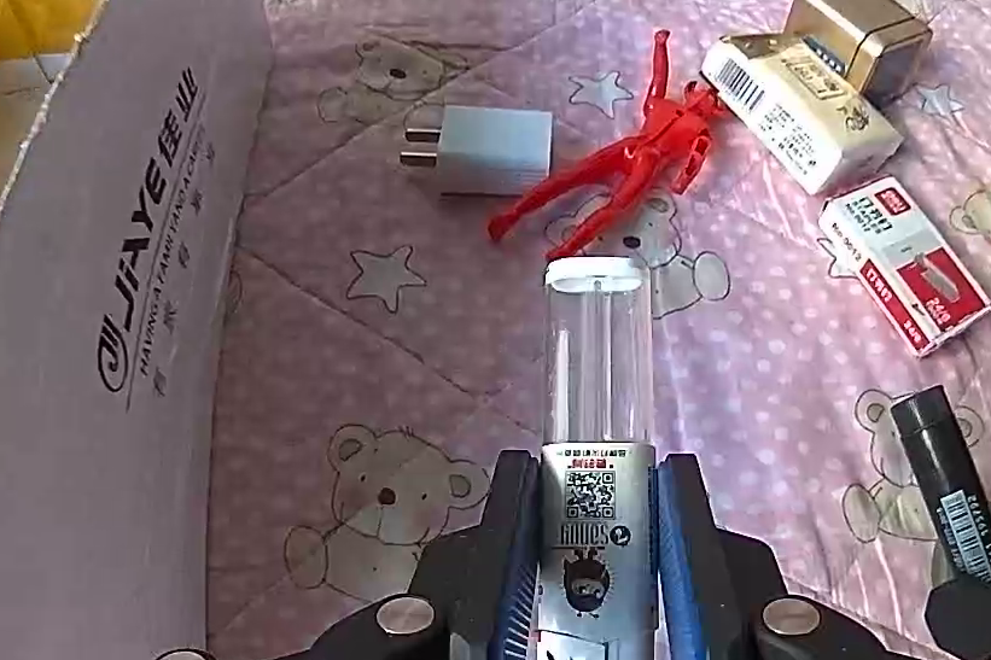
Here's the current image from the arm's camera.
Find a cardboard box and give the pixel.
(114, 310)
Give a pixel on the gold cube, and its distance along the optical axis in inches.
(862, 33), 11.7 inches
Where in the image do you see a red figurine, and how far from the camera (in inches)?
(621, 177), 11.3 inches
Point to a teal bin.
Not in this picture
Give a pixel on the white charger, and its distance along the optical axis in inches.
(482, 156), 10.4 inches
